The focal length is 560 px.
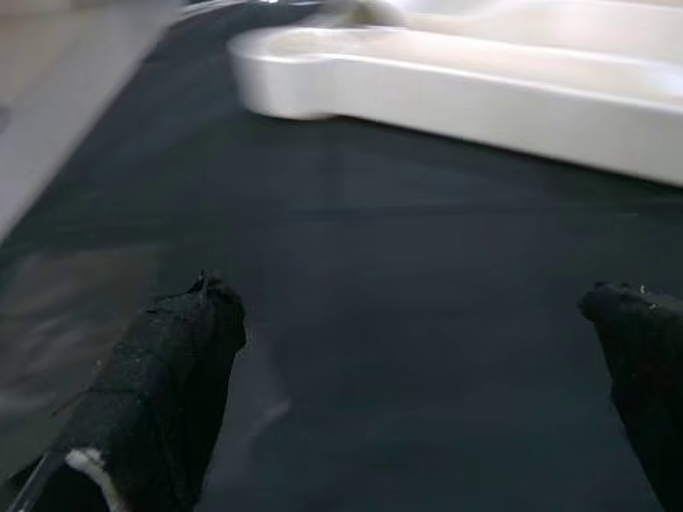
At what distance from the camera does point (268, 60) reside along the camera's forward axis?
31.0 cm

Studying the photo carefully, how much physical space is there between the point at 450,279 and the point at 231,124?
0.172 metres

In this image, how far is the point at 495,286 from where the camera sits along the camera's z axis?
0.222 m

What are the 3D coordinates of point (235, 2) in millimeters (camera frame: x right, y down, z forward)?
(-95, -229, 503)

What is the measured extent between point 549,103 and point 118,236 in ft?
0.696

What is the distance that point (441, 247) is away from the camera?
241 mm

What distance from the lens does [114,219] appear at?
0.871 ft

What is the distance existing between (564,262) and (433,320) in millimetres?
64

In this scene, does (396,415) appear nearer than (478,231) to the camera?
Yes

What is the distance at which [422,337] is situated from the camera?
0.204 meters

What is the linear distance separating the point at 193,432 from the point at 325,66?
25.8 cm

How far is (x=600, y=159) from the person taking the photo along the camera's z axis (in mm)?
261

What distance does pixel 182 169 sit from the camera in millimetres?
295

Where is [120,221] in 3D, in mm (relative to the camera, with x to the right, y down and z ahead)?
(-102, -16, 264)

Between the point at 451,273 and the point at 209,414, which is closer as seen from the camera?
the point at 209,414

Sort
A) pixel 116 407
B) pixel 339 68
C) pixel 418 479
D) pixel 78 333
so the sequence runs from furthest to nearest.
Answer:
pixel 339 68 > pixel 78 333 > pixel 418 479 > pixel 116 407

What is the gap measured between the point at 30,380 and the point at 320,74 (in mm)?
203

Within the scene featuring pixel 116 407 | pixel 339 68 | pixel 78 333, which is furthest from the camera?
pixel 339 68

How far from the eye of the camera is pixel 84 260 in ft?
0.800

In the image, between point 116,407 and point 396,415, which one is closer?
point 116,407

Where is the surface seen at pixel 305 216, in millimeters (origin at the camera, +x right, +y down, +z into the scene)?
(-17, -18, 261)

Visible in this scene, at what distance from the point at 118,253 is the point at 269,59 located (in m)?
0.137

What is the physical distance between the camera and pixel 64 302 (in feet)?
0.737
